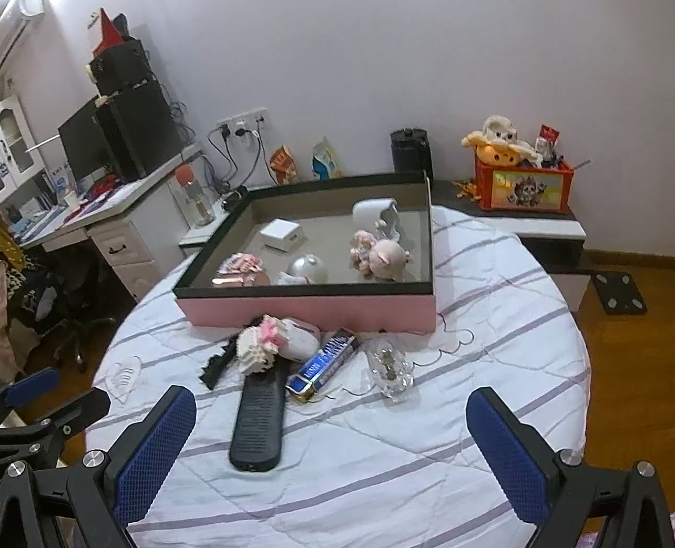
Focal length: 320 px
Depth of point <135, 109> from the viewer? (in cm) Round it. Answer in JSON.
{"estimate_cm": 98}
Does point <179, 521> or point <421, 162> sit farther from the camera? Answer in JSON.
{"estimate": "point <421, 162>"}
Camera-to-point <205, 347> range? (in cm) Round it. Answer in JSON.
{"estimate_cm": 34}
